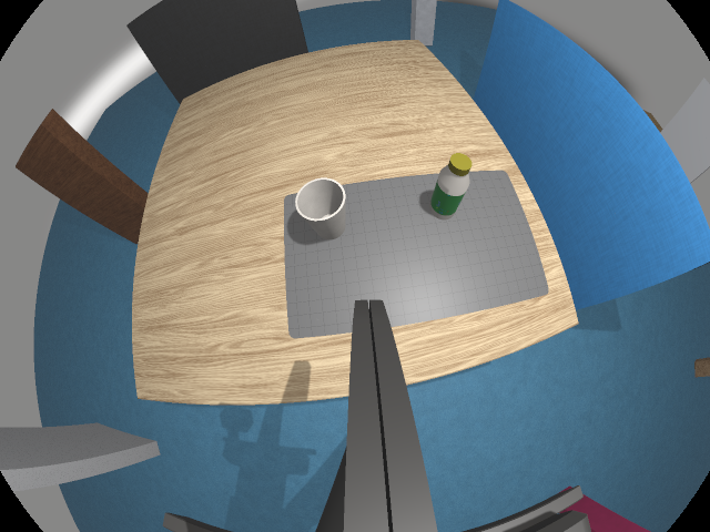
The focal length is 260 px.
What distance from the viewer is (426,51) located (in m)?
0.59

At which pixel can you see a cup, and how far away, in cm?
(322, 205), 39.4 cm

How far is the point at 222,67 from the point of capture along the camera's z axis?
3.198 feet

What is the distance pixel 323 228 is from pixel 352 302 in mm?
115

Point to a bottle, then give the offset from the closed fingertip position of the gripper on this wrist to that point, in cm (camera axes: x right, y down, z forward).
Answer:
(450, 186), offset (12.3, -12.9, 18.6)

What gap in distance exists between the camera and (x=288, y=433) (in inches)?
37.29

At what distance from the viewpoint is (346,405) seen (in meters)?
0.97

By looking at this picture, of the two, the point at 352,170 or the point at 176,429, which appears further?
the point at 176,429

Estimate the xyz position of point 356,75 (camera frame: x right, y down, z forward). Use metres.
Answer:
(0.004, -0.511, 0.554)

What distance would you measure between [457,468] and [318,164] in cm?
128.0

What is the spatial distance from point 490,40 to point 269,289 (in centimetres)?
113.0

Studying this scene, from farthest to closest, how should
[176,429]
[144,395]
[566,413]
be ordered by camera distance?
[176,429], [566,413], [144,395]

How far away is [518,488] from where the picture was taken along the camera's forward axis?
2.403ft

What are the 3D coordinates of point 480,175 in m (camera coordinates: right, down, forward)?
(0.239, -0.172, 0.424)

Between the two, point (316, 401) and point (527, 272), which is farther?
point (316, 401)

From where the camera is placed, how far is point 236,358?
0.36 meters

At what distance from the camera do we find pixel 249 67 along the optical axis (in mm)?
1034

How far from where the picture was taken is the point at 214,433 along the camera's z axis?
95.5 cm

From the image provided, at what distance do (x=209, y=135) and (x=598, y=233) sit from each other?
1.09 meters
